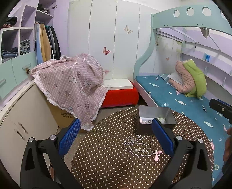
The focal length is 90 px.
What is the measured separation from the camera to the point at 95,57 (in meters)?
1.32

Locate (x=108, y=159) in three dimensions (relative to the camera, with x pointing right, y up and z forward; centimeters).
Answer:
(-2.3, -19.9, 21.3)

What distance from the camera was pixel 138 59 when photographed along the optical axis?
1445 millimetres

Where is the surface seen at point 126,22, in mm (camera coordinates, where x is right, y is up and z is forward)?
(176, 1137, 1087)

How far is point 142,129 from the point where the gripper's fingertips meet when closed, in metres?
0.19

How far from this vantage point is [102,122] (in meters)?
0.35

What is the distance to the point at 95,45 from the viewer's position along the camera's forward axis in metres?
1.22

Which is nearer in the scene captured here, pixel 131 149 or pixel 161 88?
pixel 131 149

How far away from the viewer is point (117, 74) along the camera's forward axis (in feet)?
5.06

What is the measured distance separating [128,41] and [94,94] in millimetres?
986

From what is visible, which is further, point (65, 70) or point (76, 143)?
point (76, 143)

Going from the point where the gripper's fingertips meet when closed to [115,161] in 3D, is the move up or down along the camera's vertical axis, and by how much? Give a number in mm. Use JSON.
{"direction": "down", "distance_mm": 168}

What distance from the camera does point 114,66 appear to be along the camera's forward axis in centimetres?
146.1

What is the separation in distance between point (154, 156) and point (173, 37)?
1.99 metres

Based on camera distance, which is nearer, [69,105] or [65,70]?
[65,70]

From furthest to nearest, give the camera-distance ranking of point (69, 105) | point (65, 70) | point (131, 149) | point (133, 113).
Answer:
1. point (69, 105)
2. point (65, 70)
3. point (133, 113)
4. point (131, 149)

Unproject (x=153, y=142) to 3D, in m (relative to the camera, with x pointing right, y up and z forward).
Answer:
(0.132, -0.174, 0.263)

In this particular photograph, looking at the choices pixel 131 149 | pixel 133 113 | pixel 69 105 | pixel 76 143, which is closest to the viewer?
pixel 131 149

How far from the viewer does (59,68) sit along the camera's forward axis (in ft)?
2.05

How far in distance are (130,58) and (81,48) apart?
2.724ft

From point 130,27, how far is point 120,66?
28.33 inches

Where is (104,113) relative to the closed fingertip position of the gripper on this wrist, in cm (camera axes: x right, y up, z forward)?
(-18.3, -27.5, 122.5)

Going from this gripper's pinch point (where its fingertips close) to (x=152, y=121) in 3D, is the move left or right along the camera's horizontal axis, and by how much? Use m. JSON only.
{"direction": "right", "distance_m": 0.049}

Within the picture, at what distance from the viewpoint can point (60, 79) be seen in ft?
2.10

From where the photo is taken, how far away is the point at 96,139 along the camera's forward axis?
27.7cm

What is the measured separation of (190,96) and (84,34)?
1.90m

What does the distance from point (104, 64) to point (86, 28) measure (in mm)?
685
